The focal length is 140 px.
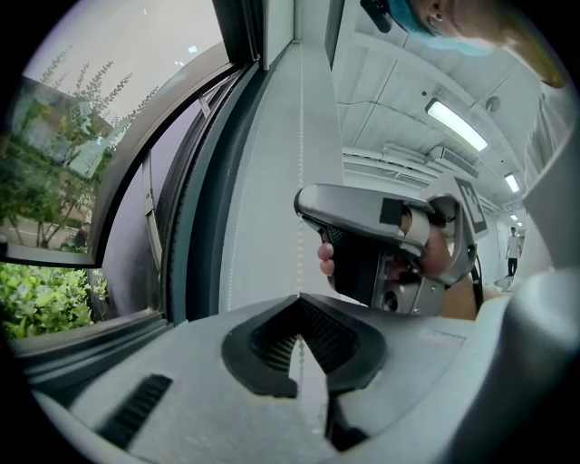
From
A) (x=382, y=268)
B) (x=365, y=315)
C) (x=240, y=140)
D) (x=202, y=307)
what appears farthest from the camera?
(x=240, y=140)

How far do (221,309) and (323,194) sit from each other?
26.6 centimetres

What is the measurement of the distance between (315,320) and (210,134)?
0.311m

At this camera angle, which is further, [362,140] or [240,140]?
[362,140]

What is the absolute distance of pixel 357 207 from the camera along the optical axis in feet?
0.298

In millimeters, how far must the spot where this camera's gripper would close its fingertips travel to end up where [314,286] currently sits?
130

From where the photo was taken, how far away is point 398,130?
1245 millimetres

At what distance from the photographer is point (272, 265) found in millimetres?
237

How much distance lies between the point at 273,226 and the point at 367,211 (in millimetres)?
183

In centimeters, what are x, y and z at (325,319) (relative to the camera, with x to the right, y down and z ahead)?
(2.0, 5.4, 7.4)

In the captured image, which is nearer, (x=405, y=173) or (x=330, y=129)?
(x=330, y=129)

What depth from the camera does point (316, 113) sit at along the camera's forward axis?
298 mm

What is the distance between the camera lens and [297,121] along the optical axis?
0.292 m

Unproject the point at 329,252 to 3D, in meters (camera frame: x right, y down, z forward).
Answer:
(0.036, 0.021, 0.130)

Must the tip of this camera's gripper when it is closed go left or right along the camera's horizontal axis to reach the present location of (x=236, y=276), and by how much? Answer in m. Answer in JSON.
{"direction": "left", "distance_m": 0.112}

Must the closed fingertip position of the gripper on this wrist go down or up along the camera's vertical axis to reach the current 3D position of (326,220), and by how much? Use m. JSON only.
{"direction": "up", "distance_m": 0.061}

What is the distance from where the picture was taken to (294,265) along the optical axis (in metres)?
0.236

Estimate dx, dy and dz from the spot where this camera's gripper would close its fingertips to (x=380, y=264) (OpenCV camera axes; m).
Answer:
(0.077, -0.021, 0.008)

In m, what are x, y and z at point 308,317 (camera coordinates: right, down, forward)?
(0.012, 0.064, 0.090)

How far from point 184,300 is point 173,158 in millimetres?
318

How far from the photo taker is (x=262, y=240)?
245mm

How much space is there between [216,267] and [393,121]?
2157 millimetres

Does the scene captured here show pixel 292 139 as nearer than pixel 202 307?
No

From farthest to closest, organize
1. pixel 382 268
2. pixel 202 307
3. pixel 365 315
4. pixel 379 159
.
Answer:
1. pixel 379 159
2. pixel 202 307
3. pixel 382 268
4. pixel 365 315

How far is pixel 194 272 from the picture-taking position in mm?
198

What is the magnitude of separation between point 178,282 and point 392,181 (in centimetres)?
262.6

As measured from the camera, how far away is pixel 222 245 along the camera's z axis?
9.17 inches
